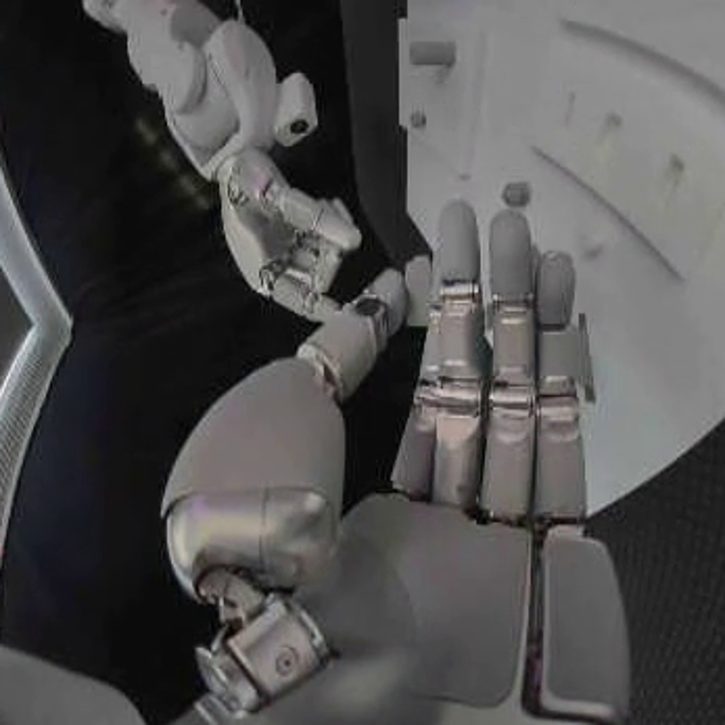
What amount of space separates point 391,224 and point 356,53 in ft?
0.926

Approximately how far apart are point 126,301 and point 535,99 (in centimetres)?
203.3

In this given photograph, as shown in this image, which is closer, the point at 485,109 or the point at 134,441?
the point at 485,109

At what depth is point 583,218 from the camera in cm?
12.2

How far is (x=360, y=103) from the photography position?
0.471 metres

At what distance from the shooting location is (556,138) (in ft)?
0.378

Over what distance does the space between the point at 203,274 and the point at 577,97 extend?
5.274 ft

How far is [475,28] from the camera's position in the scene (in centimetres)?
13.5

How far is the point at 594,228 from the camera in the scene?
4.59 inches

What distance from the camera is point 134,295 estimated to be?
1.411m

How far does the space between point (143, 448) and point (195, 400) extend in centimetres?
25.6

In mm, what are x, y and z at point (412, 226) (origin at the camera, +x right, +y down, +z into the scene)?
(75, -163, 401)

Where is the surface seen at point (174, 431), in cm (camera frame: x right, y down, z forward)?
(-66.0, 20.2, 87.0)

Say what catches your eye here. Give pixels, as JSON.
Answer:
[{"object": "board", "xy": [711, 65]}]

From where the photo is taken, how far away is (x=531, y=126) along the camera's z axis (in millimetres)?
132

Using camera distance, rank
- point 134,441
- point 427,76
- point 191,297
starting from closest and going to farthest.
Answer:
point 427,76 → point 134,441 → point 191,297

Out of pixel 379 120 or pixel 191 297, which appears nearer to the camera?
pixel 379 120

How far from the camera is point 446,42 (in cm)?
15.8
